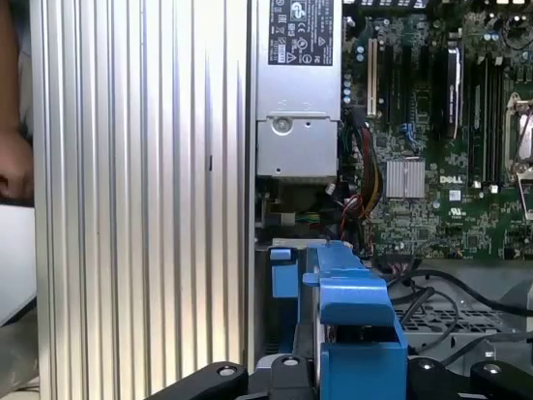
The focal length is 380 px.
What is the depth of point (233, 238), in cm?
47.3
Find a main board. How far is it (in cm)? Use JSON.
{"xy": [484, 130], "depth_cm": 41.6}
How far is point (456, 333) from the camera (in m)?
0.370
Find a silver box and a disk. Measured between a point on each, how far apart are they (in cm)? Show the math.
Silver box: at (301, 81), depth: about 29.9 cm
Disk: at (353, 353), depth: about 9.6 cm
Gap in the image plane: about 14.3 cm
Depth gap = 29.9 - 9.6 = 20.3 cm
Straight-line distance = sqrt(gap in the image plane^2 + depth gap^2) = sqrt(14.3^2 + 20.3^2) = 24.8 cm
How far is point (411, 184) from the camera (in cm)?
43.6
